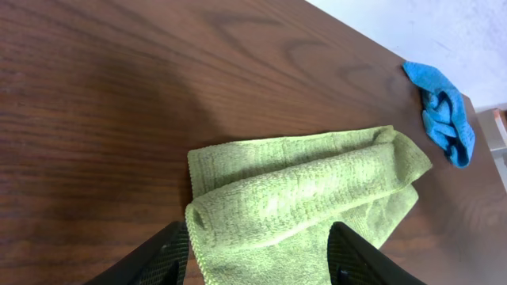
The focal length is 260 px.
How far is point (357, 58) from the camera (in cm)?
39.7
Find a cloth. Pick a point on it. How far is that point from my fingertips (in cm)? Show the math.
Where the fingertips would meet: pixel (252, 234), depth ≈ 9.5 cm
Cloth: pixel (449, 131), depth ≈ 48.2 cm
Forward = object depth − fingertip depth = 48.2 − 9.5 = 38.7 cm
Right of the fingertips ≈ 36.8 cm
Down from the fingertips ≈ -5.6 cm
Straight-line distance = √(forward² + right² + down²) = √(38.7² + 36.8² + (-5.6)²) = 53.7 cm
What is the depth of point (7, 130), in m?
0.132
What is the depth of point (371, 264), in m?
0.063
